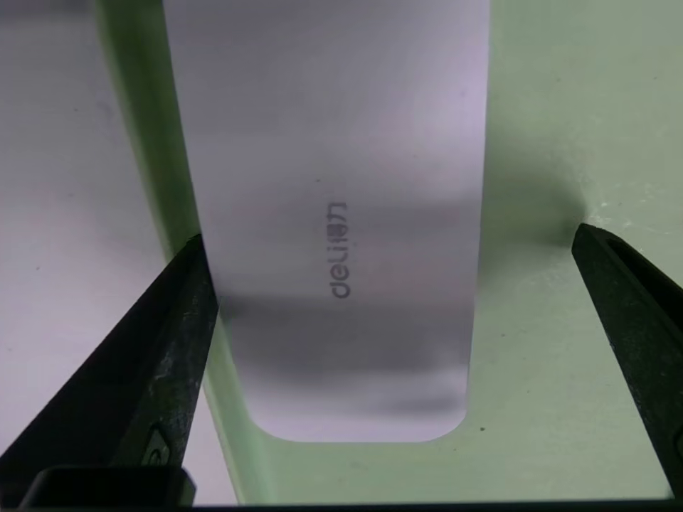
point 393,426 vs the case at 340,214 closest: the case at 340,214
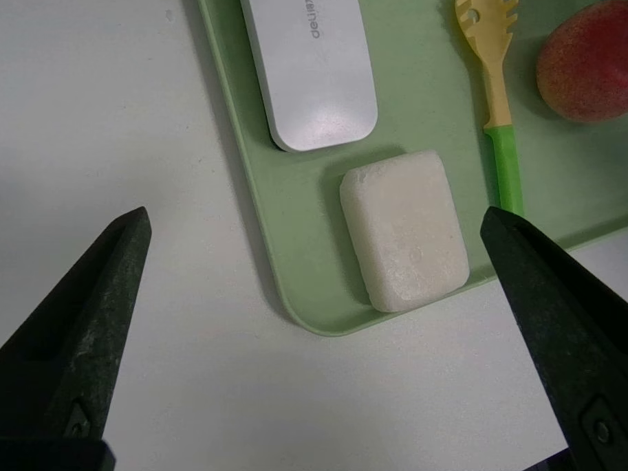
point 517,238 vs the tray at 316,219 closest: point 517,238
